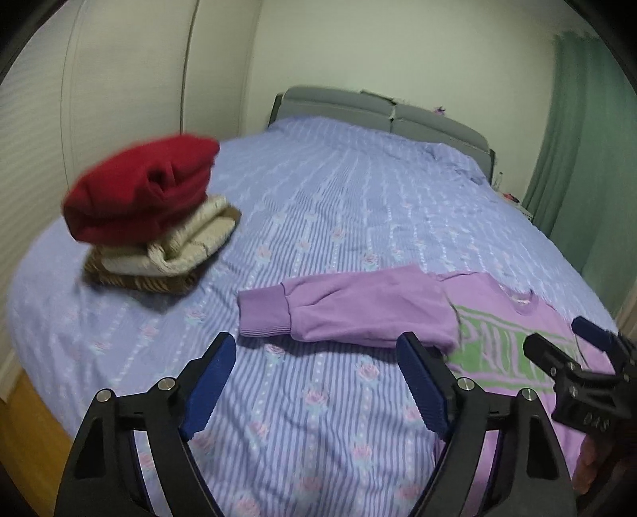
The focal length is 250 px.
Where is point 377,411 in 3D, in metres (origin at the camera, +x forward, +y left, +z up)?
(0.191, -0.057, -0.129)

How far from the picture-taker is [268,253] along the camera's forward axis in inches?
12.65

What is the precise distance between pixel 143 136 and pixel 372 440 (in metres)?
1.524

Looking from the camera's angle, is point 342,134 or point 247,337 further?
point 342,134

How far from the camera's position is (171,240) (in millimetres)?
224

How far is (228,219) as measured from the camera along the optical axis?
0.330m

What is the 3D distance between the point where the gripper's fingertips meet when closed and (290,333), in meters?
0.097

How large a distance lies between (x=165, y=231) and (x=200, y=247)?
0.048m

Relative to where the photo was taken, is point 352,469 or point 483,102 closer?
point 352,469

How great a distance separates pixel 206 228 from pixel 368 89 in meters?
1.971

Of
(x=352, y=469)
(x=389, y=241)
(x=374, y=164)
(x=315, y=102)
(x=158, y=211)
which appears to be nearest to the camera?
(x=352, y=469)

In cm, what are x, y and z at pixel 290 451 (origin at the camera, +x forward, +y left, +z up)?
(15.5, 1.9, -14.5)

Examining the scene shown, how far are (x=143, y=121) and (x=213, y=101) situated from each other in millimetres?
688

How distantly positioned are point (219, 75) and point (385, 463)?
82.96 inches

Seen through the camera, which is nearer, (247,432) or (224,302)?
(247,432)

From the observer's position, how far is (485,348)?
229 mm

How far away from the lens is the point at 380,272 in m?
0.311

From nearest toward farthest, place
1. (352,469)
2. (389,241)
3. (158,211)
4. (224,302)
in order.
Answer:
(352,469) → (158,211) → (224,302) → (389,241)

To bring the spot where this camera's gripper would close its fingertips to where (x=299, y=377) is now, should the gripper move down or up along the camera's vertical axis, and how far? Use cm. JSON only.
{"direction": "down", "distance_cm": 6.3}

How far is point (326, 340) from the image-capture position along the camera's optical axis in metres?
0.228

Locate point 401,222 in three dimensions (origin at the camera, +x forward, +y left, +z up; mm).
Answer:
(442, -166, 90)

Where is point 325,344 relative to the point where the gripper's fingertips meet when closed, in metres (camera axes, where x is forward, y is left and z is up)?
(0.106, -0.011, -0.040)

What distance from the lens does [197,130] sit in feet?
4.458

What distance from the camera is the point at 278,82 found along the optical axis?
5.328 feet

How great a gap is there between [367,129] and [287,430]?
1.719m

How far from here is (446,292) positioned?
298 mm

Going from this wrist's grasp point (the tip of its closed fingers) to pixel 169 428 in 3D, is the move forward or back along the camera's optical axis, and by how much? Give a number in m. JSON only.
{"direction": "back", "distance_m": 0.084}
